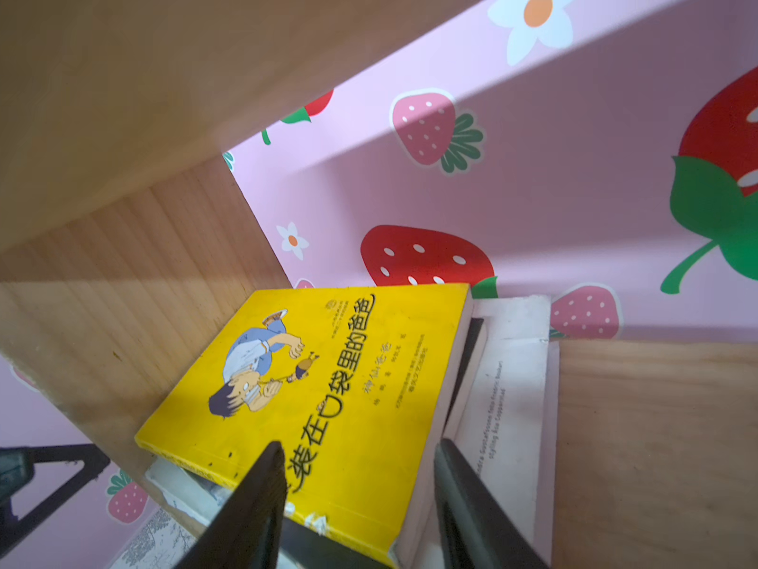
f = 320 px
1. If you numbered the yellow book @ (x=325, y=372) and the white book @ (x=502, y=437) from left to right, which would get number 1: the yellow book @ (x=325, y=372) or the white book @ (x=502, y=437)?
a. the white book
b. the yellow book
b
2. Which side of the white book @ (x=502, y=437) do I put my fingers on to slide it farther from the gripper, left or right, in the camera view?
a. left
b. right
a
